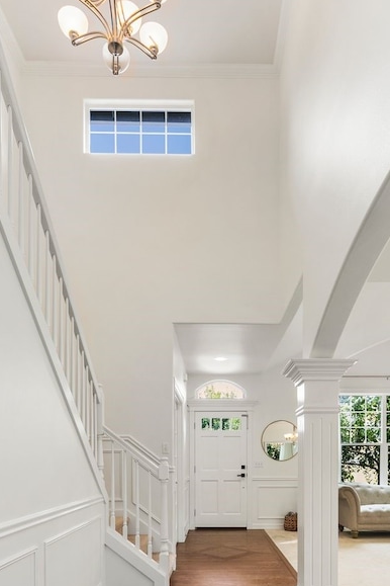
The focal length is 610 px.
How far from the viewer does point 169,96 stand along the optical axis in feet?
23.1

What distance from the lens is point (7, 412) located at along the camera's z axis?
273cm

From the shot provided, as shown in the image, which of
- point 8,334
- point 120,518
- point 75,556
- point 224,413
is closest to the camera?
point 8,334

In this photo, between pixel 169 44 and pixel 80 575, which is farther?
pixel 169 44

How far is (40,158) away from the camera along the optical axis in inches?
274

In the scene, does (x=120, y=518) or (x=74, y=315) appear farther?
(x=120, y=518)

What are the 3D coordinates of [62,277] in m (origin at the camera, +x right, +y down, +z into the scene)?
(-0.82, -0.09, 3.88)

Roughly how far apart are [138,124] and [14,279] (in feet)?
14.9

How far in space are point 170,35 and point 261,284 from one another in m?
2.73

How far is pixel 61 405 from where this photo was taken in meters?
3.62

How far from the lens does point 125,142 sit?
7040 millimetres

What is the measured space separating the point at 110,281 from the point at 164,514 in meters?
2.59

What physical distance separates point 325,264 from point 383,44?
1580 mm

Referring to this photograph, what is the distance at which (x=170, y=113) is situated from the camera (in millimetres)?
7128

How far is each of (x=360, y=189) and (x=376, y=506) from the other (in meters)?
6.94

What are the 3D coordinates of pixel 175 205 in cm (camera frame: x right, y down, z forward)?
(-21, -93, 677)

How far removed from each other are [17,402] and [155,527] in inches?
140

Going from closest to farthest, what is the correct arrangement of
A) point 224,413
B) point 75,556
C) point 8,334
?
point 8,334 < point 75,556 < point 224,413

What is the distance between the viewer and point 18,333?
2.95 m

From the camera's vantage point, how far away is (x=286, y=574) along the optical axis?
5868 mm

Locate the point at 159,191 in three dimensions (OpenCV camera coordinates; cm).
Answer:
(-38, -108, 682)

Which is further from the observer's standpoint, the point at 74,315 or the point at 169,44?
the point at 169,44

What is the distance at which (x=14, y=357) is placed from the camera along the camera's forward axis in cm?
287
